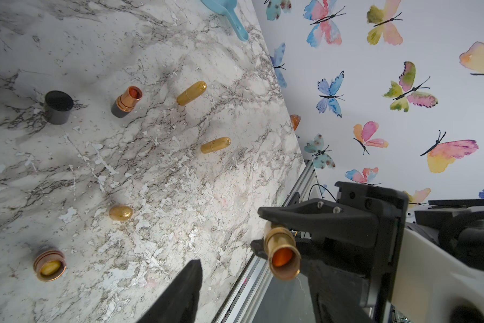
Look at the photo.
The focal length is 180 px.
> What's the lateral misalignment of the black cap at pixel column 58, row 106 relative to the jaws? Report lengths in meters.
0.194 m left, more or less.
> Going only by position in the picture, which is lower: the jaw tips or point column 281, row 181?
In the picture, the jaw tips appear lower than point column 281, row 181.
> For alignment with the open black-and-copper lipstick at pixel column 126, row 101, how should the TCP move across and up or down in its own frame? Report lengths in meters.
Move the gripper 0.158 m left and 0.052 m up.
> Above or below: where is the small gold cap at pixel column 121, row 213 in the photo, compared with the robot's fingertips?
In the photo, the small gold cap at pixel column 121, row 213 is above the robot's fingertips.
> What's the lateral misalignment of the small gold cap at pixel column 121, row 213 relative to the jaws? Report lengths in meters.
0.161 m left, more or less.
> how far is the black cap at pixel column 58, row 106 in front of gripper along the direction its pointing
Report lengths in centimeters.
12.1 cm in the pointing direction.
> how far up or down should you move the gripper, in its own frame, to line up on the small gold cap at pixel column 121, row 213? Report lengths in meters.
For the arm to point straight at the small gold cap at pixel column 121, row 213, its up/down shift in the gripper's own frame is 0.059 m down.
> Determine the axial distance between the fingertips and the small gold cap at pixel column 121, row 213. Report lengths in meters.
Roughly 0.108 m.
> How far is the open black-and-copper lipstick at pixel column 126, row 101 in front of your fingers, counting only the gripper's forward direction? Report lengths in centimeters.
Roughly 16.9 cm.
